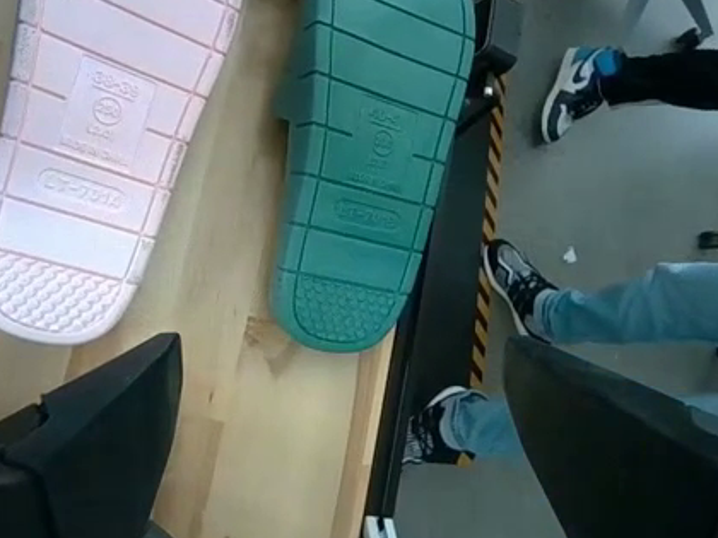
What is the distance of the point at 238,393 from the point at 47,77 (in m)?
0.191

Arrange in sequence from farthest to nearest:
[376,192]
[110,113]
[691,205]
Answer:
1. [691,205]
2. [376,192]
3. [110,113]

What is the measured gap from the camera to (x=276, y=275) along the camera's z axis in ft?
0.992

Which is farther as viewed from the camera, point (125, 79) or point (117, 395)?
point (125, 79)

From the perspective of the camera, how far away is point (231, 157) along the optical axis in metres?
0.325

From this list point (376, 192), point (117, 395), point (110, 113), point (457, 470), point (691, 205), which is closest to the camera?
point (117, 395)

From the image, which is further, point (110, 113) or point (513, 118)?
point (513, 118)

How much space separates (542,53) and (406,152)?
1.490 metres

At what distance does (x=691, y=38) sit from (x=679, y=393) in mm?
1118

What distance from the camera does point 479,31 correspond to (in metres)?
0.355

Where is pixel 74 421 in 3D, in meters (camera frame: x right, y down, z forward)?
(-0.036, 0.019, 0.066)

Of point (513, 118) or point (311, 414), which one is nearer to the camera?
point (311, 414)

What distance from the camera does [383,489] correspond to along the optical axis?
0.347 metres

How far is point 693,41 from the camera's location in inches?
73.66

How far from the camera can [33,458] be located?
0.186 feet

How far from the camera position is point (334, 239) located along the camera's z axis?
298 millimetres

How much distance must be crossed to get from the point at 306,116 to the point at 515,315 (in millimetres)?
1229

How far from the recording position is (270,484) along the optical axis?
12.49 inches

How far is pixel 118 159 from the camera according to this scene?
0.247 metres

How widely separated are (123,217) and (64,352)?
0.275 ft

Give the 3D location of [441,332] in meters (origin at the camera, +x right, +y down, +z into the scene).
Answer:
(0.190, 0.149, 1.337)

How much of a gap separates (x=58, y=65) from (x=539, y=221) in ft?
4.775

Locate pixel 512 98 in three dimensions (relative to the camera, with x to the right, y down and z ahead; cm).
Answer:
(41.0, -46.4, 154.9)
